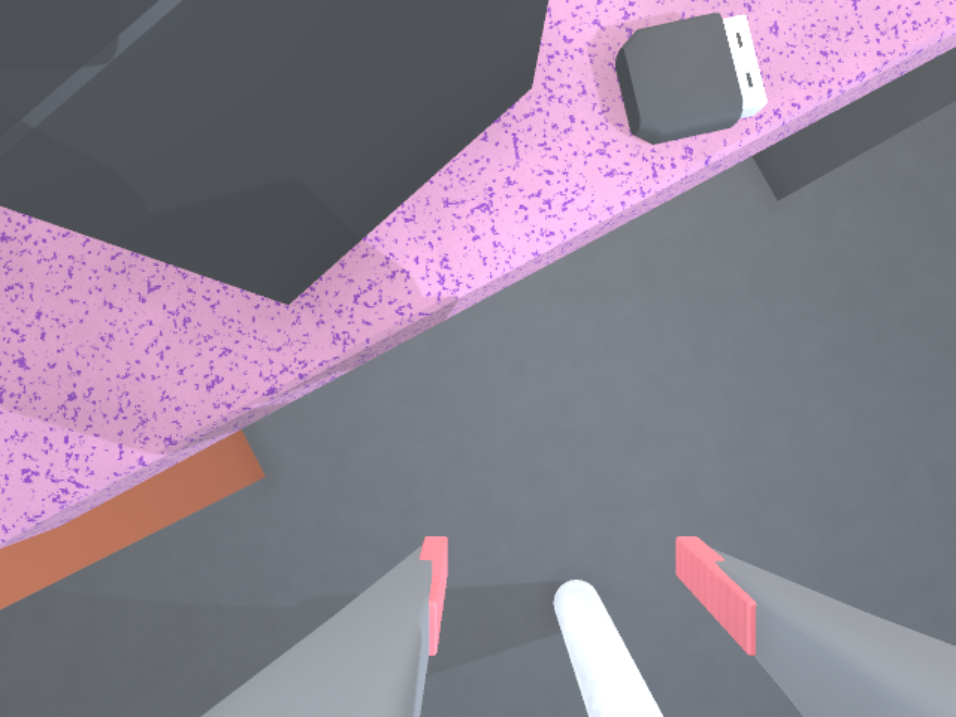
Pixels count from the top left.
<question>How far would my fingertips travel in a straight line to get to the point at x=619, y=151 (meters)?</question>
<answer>0.131 metres</answer>
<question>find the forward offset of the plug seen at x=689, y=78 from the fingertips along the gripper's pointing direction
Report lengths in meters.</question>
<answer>0.005 metres</answer>
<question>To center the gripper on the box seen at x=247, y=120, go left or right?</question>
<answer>left</answer>
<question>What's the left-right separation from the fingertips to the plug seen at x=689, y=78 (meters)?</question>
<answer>right by 0.041 metres</answer>
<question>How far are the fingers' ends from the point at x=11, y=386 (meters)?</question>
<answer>0.186 metres</answer>
